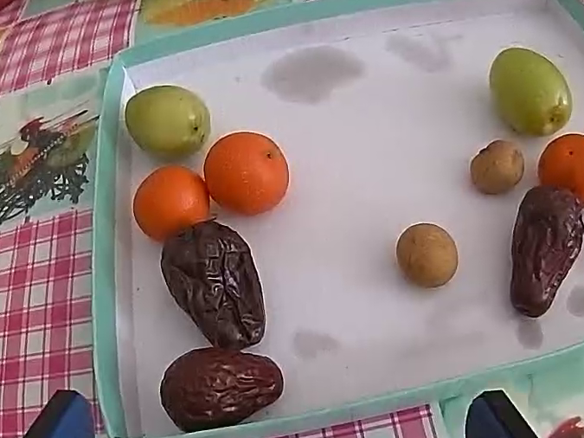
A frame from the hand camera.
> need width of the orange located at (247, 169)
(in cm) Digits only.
3.7
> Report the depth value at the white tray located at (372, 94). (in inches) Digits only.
10.9
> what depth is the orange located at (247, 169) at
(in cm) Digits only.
22.4
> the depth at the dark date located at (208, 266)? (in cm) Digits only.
20.4
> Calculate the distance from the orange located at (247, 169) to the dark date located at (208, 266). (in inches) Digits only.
1.9
